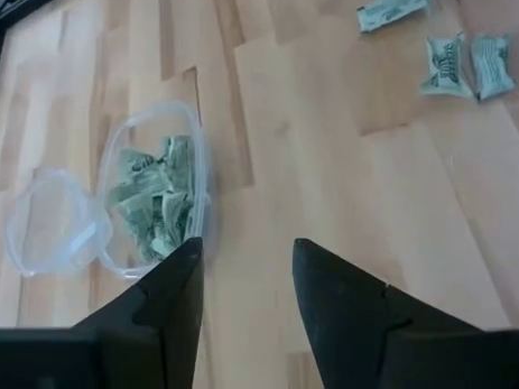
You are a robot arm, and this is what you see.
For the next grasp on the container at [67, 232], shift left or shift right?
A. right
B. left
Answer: B
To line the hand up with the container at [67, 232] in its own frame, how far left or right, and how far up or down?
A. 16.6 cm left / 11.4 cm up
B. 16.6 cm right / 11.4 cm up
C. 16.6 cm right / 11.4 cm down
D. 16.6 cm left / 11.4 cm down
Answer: D
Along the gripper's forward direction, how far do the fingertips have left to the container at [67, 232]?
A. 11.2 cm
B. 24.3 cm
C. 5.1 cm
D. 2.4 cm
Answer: B
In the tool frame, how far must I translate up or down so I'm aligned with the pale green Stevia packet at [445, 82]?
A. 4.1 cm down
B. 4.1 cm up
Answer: B
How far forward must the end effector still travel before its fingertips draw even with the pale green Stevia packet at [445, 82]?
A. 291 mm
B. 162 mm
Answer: B
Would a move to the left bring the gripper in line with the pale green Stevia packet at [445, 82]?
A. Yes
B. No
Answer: B
